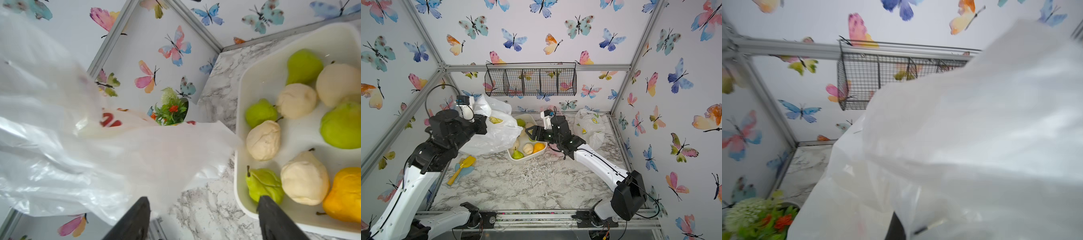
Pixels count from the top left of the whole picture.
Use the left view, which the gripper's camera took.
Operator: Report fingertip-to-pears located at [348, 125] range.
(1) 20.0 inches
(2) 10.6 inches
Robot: 2
